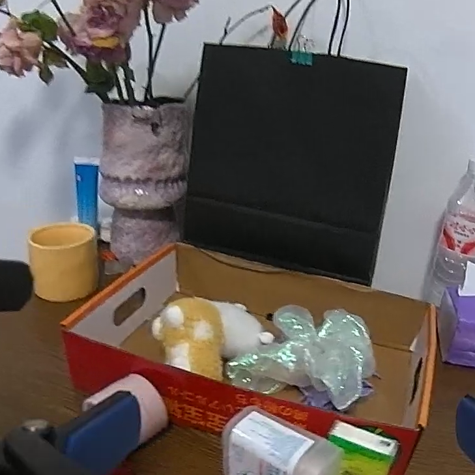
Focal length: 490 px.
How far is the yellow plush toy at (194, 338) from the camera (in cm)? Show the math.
Actual size ≈ 6.6 cm
Edge pixels: (155, 337), (223, 339)
Size in pixels = sqrt((223 - 155)^2 + (339 - 337)^2) = 68 px
Distance = focal length * actual size / size in pixels = 490 * 6.6 / 68 = 47.6 cm
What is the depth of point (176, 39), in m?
0.663
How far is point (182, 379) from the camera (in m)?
0.388
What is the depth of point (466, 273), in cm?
59.3
